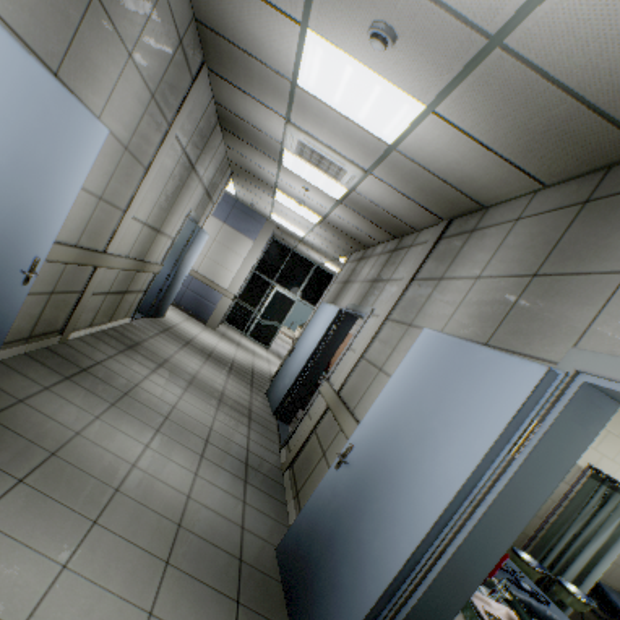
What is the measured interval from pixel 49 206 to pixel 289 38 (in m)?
2.11

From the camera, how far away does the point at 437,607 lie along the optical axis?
2346mm

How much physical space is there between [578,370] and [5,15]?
300 cm

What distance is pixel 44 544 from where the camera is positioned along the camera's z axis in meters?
2.37

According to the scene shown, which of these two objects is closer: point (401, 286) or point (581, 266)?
point (581, 266)

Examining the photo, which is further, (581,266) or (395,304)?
(395,304)

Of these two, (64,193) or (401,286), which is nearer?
(64,193)

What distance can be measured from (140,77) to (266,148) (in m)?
3.25

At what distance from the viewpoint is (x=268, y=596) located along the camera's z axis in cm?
318

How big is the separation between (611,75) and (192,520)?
344cm

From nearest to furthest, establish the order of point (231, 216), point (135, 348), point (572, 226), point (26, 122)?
point (26, 122) → point (572, 226) → point (135, 348) → point (231, 216)

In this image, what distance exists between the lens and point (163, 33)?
4.24 meters

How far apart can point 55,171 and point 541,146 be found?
2971mm

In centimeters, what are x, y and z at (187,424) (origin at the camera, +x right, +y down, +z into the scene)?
(-137, 128, 549)

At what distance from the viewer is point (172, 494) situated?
3.73m

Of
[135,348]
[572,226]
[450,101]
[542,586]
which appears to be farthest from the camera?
[135,348]

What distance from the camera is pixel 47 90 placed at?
9.02ft

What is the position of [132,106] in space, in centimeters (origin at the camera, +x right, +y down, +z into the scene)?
(-147, -161, 435)

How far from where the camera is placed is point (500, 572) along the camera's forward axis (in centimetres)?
391

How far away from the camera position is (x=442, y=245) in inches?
222

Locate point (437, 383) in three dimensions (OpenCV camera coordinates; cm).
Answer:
(74, 47, 321)

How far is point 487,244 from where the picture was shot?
4.47m

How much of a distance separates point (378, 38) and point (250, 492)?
366cm
